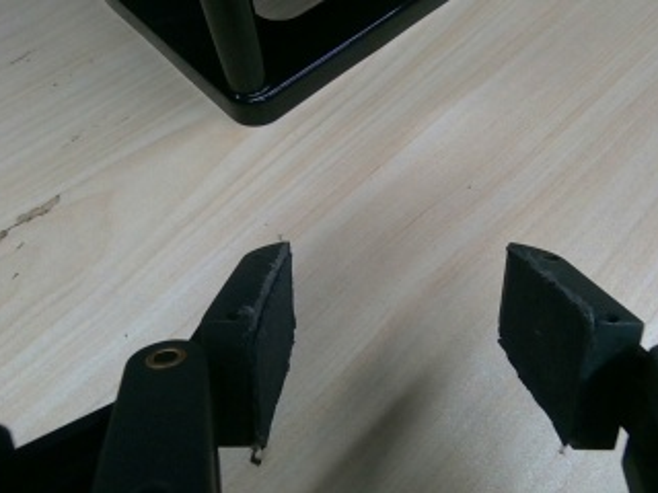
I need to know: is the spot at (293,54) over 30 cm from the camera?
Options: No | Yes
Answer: No
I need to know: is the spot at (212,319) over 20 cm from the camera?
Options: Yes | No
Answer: No
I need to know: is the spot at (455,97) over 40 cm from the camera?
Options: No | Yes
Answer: No
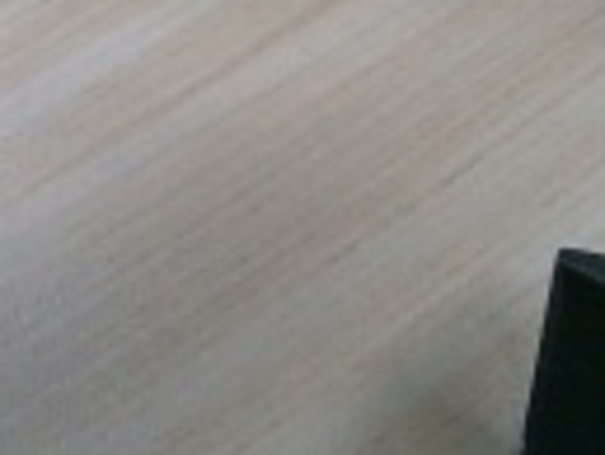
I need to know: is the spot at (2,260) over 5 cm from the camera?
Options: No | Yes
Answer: Yes
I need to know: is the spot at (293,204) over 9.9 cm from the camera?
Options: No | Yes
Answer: Yes
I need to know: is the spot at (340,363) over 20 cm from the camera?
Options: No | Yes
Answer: No
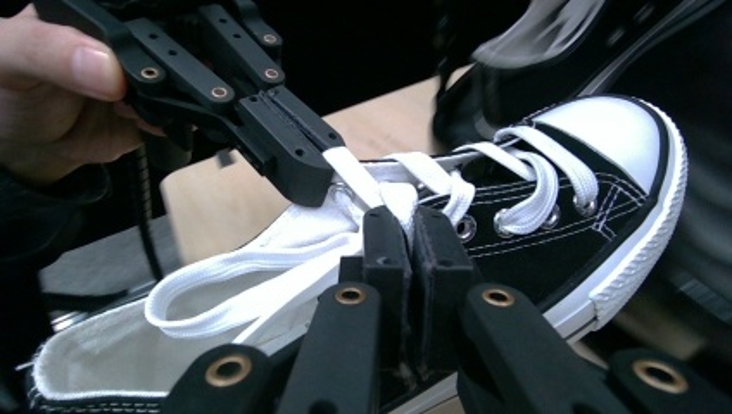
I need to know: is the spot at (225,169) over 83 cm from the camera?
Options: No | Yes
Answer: No
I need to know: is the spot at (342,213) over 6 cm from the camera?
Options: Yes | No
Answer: Yes
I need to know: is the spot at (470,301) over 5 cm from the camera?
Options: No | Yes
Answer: Yes
